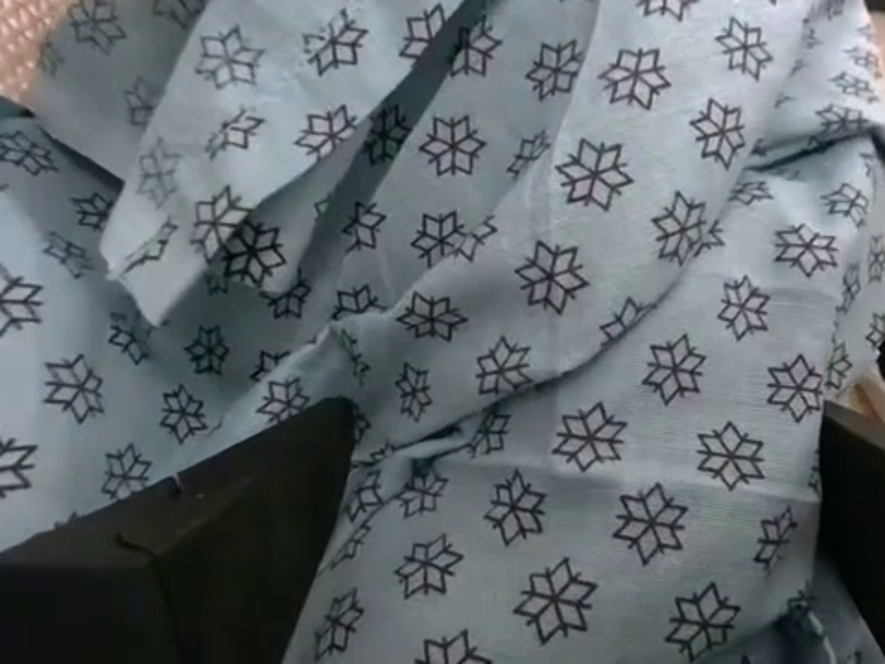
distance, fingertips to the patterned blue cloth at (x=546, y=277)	3.2 cm
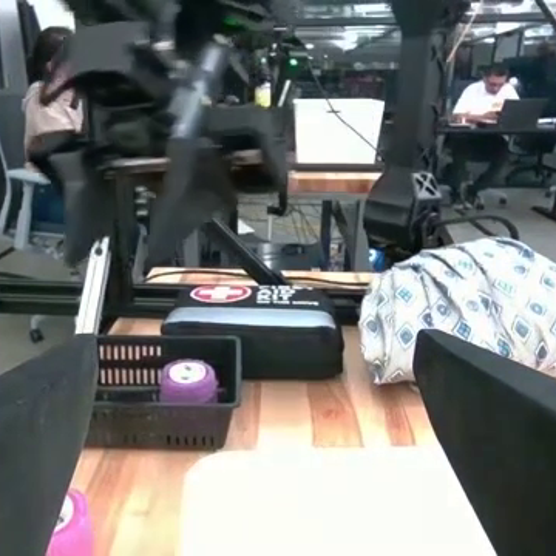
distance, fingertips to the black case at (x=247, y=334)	37.5 cm
